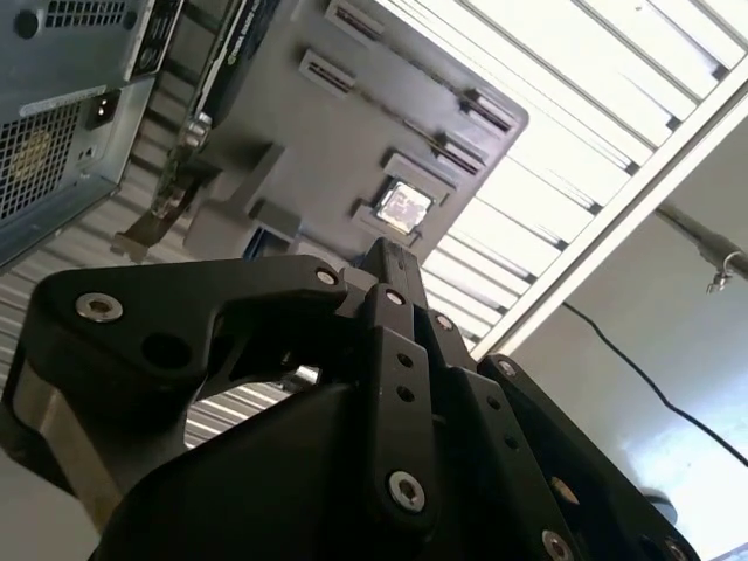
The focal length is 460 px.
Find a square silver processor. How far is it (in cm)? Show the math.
Pixel: (403, 207)
Opposite edges: (385, 196), (423, 219)
Size in pixels = sqrt((423 - 385)^2 + (219 - 196)^2) = 44 px
True size ≈ 3.4 cm
Depth = focal length * true size / size in pixels = 460 * 3.4 / 44 = 35.5 cm
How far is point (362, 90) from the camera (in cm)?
31.9
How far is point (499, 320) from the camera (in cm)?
43.2
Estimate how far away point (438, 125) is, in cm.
33.0
